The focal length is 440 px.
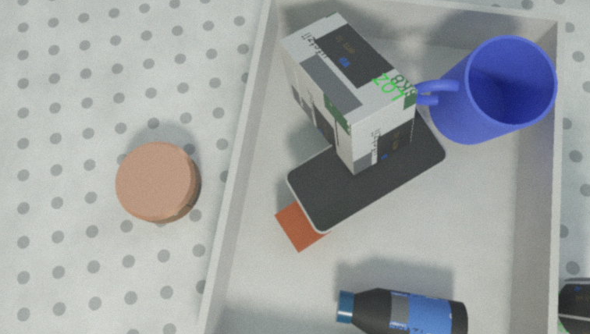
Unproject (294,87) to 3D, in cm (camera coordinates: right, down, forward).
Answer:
(0.0, -8.1, 44.3)

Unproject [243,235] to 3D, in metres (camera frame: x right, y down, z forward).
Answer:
(-0.055, 0.073, 0.464)

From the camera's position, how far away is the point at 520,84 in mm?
417

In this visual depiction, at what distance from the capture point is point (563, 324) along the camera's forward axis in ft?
1.248

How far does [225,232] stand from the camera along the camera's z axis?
15.78 inches

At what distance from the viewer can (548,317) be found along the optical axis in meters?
0.366

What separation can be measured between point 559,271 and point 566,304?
0.278 feet

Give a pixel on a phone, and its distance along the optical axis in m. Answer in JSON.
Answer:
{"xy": [353, 193], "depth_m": 0.416}

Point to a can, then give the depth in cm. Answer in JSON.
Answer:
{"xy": [158, 182], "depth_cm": 44.8}

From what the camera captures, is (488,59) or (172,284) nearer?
(488,59)

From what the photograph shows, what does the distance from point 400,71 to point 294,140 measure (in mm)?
147

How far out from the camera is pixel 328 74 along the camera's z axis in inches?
14.88

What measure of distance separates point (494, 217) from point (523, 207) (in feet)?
0.097

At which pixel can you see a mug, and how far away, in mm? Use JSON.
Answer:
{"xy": [495, 87], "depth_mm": 451}

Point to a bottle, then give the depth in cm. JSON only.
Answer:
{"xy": [406, 318], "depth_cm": 39.4}

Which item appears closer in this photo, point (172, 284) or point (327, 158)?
point (327, 158)

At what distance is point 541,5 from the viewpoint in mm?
522

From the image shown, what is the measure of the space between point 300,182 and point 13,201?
327 mm

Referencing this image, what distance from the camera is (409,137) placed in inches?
16.12

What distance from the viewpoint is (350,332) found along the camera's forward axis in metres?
0.436
